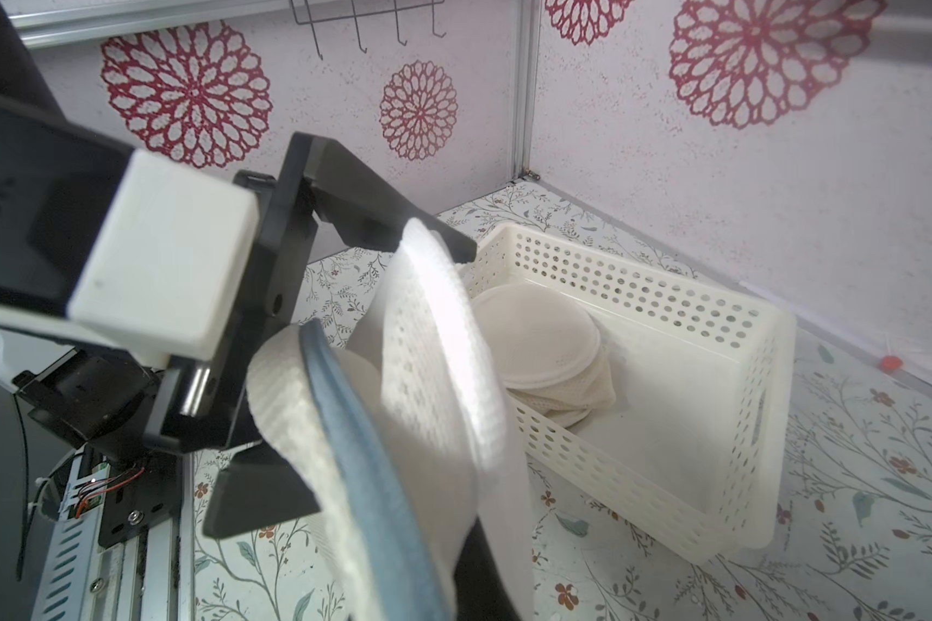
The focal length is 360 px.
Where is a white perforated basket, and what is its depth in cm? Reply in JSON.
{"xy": [677, 456], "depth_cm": 35.9}
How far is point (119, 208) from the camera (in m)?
0.06
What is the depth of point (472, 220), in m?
0.73
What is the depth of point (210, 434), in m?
0.12
